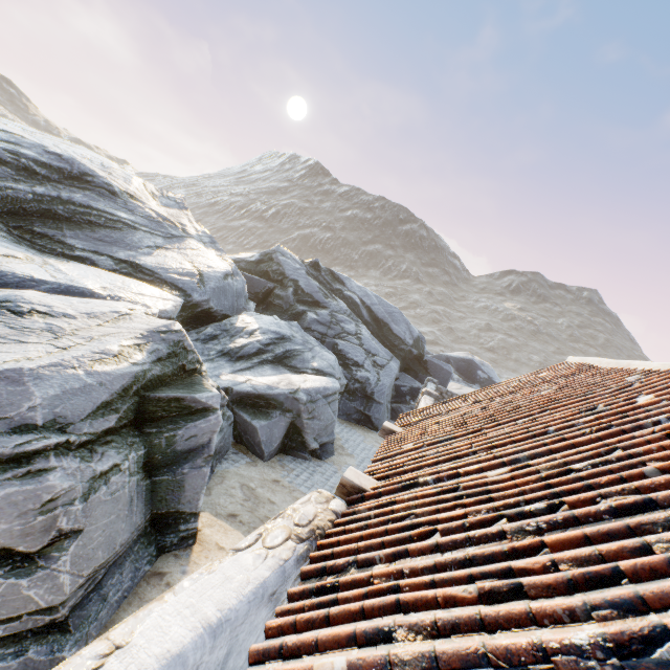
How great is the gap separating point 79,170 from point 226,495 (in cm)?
1291

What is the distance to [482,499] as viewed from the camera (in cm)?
273

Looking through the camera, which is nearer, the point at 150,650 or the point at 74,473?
the point at 150,650

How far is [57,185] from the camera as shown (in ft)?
38.0

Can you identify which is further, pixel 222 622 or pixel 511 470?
pixel 511 470

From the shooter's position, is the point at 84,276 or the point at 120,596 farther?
the point at 84,276

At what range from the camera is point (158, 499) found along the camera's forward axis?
5578 mm

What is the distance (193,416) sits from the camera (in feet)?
19.5

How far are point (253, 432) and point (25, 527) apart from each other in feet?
21.2

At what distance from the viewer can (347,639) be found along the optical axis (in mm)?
1775

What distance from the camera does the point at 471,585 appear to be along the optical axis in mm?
1805

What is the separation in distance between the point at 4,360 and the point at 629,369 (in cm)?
860

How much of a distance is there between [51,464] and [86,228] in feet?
35.6

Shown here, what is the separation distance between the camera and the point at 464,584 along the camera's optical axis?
1928 mm

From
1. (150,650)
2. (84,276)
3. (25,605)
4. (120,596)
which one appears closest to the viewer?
(150,650)

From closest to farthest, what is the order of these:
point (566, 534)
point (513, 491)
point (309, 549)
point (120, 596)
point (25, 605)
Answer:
1. point (566, 534)
2. point (513, 491)
3. point (309, 549)
4. point (25, 605)
5. point (120, 596)

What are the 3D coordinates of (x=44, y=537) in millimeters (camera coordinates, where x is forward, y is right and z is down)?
(3543, -3072, 2142)

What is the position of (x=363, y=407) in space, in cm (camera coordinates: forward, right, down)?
(1689, 145, 367)

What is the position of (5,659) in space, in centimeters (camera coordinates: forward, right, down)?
(355, -349, 343)

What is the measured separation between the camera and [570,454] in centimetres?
302

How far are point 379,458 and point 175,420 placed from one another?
3.49 meters

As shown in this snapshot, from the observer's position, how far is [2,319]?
5.04m

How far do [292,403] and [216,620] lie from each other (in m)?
8.56
